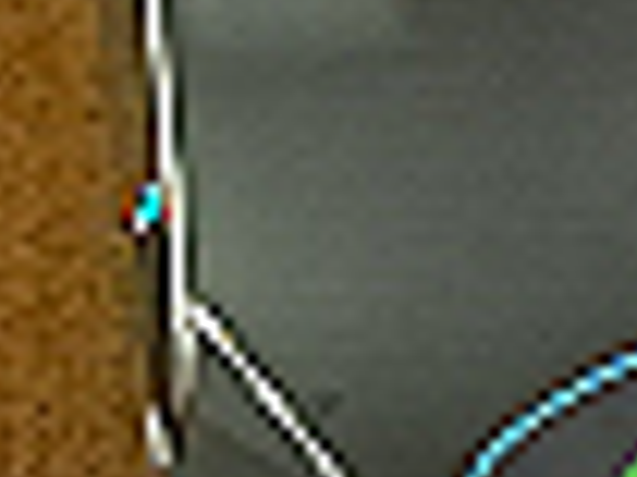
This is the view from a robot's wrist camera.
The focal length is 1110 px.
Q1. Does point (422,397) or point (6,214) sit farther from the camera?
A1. Point (6,214).

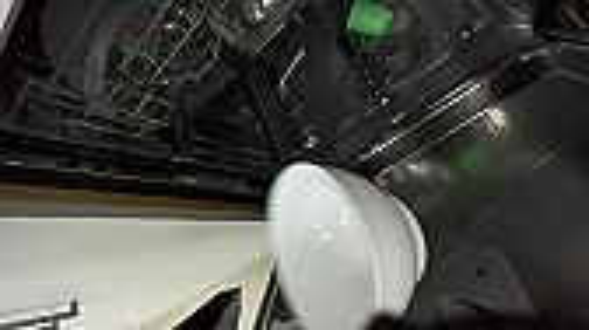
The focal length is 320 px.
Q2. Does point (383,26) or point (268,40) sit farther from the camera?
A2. Point (268,40).

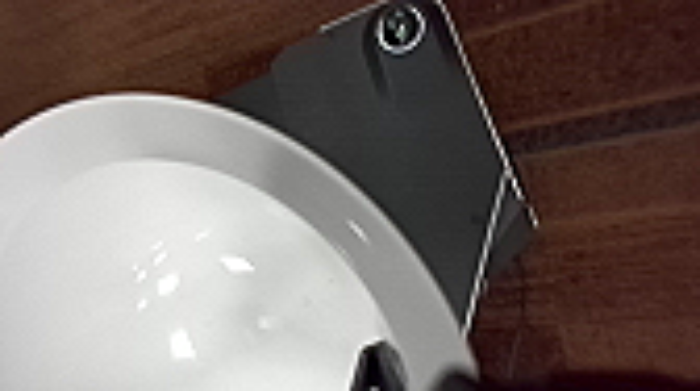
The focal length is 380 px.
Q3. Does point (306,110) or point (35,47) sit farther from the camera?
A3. Point (35,47).

